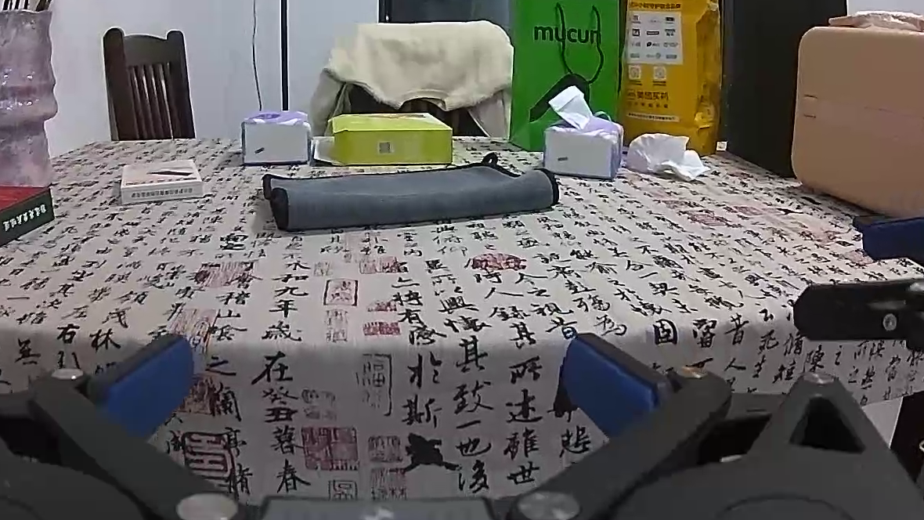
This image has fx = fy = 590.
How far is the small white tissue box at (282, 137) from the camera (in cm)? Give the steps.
Actual size ≈ 10.1 cm
Edge pixels: (241, 139), (311, 137)
Size in pixels = √((311 - 241)² + (139 - 137)²) = 70 px
Depth = focal length · actual size / size in pixels = 590 · 10.1 / 70 = 85.1 cm
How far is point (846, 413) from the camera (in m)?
0.067
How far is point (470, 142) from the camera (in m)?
1.047
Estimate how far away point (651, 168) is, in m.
0.783
